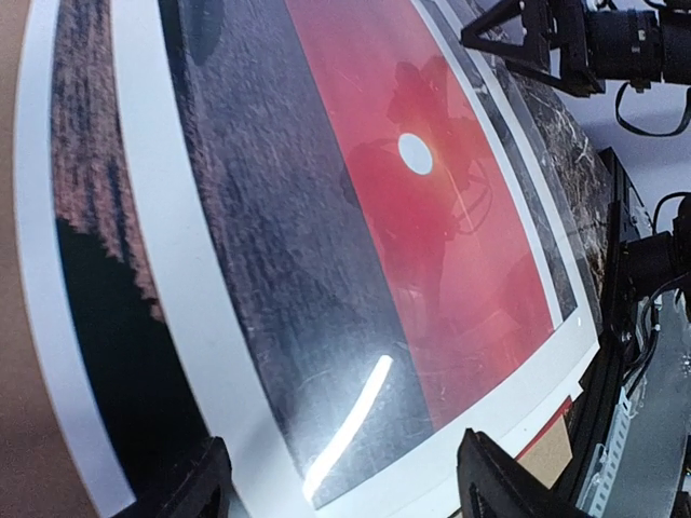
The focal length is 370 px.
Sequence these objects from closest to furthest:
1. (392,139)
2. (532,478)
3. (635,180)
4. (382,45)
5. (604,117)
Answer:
(532,478), (392,139), (382,45), (604,117), (635,180)

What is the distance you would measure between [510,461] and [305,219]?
12.3 centimetres

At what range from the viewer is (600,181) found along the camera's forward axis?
0.36 m

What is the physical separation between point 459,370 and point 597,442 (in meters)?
0.20

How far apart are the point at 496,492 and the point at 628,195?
20.71 inches

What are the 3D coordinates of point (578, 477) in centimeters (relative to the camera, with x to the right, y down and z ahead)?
(19.4, 17.4, 21.8)

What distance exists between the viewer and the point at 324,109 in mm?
182

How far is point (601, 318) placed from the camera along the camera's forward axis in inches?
10.95

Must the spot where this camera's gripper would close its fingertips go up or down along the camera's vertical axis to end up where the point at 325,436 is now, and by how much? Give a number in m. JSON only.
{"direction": "down", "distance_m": 0.019}

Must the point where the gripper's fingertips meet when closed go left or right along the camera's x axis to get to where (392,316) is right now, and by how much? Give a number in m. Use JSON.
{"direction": "right", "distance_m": 0.024}

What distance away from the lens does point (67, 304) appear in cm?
10.9

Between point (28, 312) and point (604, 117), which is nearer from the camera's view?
point (28, 312)

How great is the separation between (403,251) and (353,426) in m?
0.09

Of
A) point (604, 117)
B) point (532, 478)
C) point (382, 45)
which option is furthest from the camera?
point (604, 117)

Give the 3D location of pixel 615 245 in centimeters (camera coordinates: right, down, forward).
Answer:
(29.9, -1.6, 31.8)

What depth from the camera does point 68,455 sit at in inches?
3.82

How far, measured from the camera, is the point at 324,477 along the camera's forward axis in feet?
0.45

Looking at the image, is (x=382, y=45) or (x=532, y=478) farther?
(x=382, y=45)

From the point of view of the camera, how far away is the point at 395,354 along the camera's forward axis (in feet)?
0.54

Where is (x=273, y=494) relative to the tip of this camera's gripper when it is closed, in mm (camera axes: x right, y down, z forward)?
(-27, 39, 34)

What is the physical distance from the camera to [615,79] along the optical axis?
0.20 m

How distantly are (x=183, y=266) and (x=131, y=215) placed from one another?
29 millimetres

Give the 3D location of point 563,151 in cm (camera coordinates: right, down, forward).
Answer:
(23.1, -11.1, 31.8)

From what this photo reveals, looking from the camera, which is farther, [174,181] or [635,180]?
[635,180]

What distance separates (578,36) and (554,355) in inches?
8.81

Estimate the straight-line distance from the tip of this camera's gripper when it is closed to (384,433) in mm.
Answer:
68

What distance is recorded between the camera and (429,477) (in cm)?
15.8
